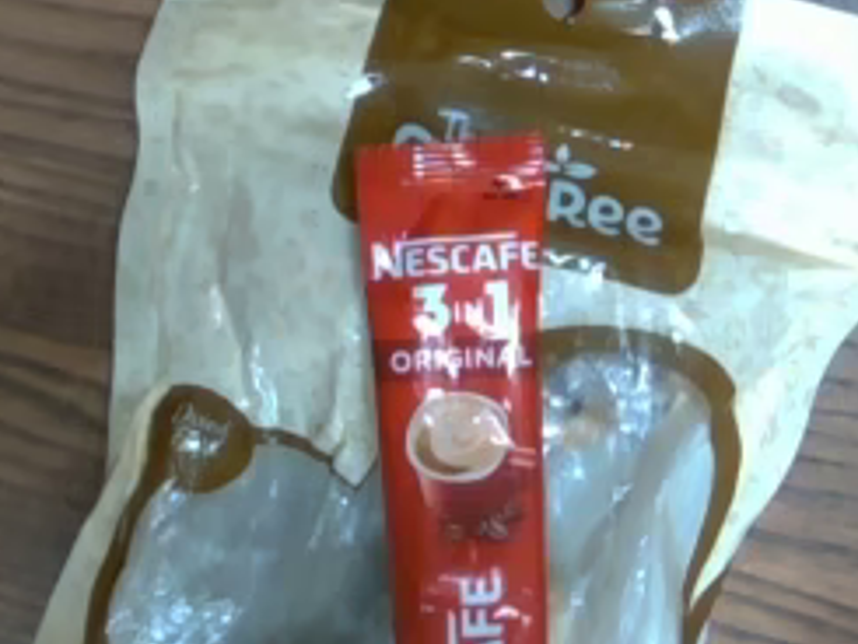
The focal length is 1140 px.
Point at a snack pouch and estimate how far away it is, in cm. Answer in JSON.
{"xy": [740, 113], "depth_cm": 21.7}
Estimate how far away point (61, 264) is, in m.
0.239
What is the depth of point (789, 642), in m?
0.246
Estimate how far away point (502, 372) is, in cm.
20.2
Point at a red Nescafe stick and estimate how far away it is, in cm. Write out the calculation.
Position in the image: (446, 194)
Opposite edges: (393, 547), (540, 545)
Span in the image = √((540 − 393)² + (547 − 545)²) = 147 px
Physical span ≈ 2.7 cm
Depth = focal length × physical span / span in the image = 1140 × 2.7 / 147 = 20.9 cm
